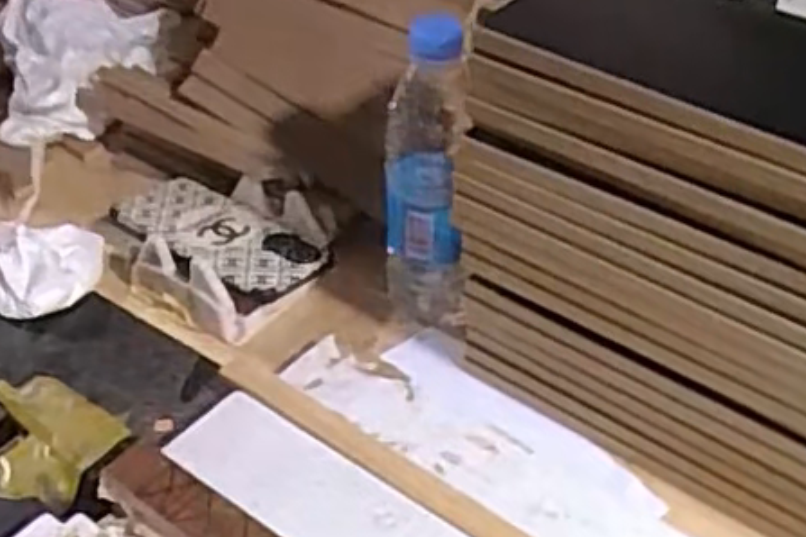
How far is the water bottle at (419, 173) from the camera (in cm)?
68.5
